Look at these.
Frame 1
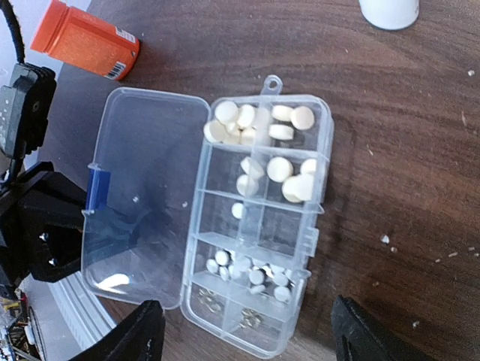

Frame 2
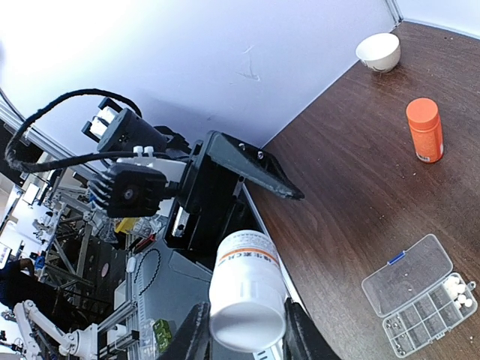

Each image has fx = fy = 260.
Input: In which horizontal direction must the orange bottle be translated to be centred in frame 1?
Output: right
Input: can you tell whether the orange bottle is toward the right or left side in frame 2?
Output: right
